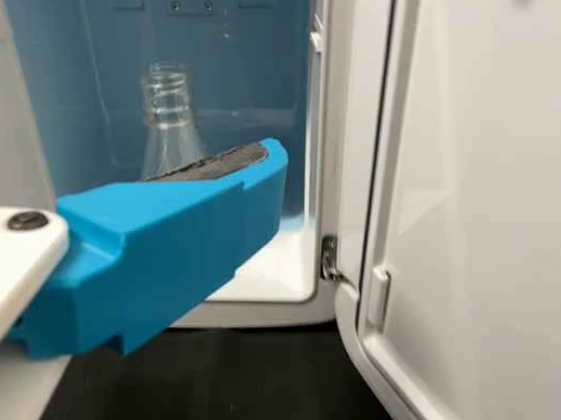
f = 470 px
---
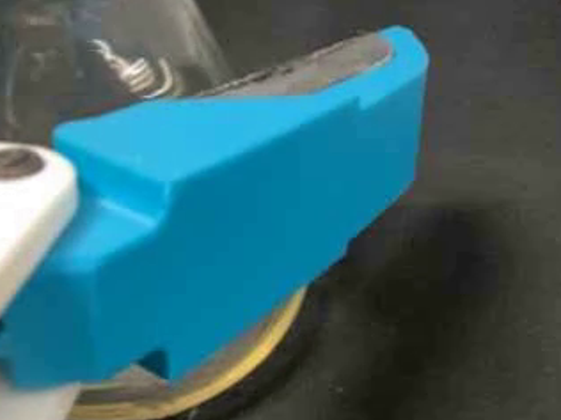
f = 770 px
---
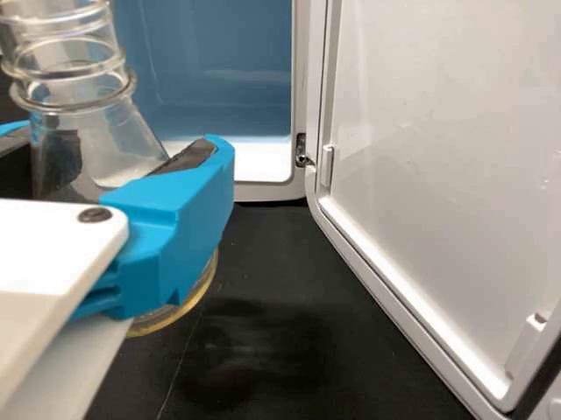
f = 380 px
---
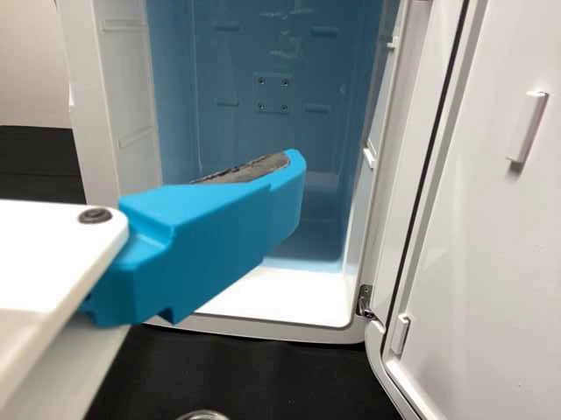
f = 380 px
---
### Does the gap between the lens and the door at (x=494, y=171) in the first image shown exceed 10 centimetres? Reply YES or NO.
YES.

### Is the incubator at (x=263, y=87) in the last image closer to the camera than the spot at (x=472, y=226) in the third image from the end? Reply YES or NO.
NO.

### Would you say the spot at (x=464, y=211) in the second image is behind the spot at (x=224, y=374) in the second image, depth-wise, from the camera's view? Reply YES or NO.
YES.

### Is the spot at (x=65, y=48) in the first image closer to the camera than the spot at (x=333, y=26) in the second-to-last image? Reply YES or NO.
NO.

